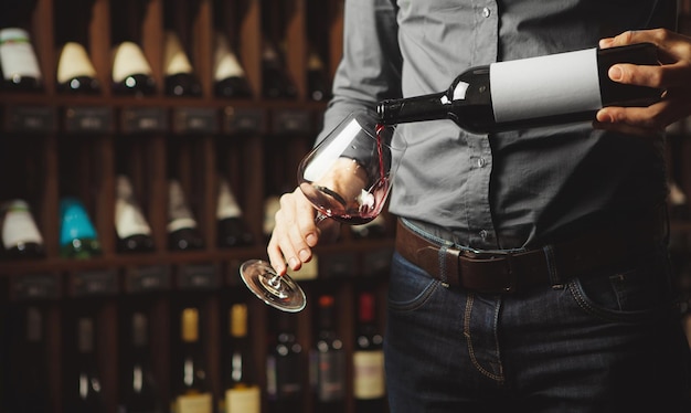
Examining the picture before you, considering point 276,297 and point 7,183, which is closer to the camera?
point 276,297

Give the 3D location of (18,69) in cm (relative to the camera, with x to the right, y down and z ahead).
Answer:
(-84, -35, 195)

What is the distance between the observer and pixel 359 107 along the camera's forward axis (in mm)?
1093

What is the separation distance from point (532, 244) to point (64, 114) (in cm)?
145

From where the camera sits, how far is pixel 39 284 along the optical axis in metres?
1.95

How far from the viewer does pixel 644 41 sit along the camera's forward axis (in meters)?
0.73

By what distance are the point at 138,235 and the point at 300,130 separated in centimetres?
56

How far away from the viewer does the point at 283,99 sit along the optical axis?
227 centimetres

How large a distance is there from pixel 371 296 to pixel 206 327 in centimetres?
50

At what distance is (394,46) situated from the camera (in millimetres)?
1139

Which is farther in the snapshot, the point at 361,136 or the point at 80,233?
the point at 80,233

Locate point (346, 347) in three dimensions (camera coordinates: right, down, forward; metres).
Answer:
(0.00, 0.44, 2.38)

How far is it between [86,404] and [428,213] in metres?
1.51

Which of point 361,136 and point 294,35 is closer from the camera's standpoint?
point 361,136

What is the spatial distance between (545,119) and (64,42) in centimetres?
186

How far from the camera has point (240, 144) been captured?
2.40 meters

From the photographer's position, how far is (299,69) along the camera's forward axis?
230 centimetres

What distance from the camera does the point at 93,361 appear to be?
2.21 meters

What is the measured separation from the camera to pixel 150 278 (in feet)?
6.80

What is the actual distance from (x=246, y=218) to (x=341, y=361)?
53 centimetres

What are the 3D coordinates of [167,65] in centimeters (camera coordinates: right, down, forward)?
(-53, -42, 226)
